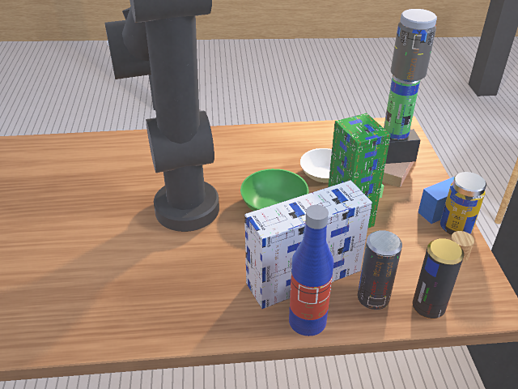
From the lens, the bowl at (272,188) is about 1.13 meters away.
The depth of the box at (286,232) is 0.82 meters.
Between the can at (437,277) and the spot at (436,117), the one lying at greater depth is the spot at (436,117).
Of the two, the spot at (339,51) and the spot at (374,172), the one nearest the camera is the spot at (374,172).
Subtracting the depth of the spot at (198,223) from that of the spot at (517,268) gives 0.53 meters.
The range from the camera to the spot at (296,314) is 0.85 meters.
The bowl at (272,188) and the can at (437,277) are 0.41 meters apart.
